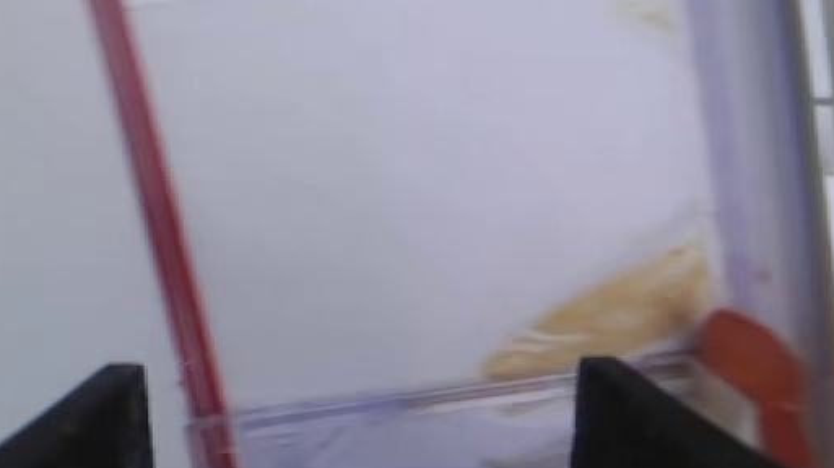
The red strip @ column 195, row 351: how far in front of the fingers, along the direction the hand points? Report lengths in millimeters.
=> Estimated 114 millimeters.
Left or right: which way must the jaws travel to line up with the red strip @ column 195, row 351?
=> Looks like left.
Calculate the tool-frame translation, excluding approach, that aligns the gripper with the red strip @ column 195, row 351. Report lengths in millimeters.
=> Go 50 millimeters left and 53 millimeters down.
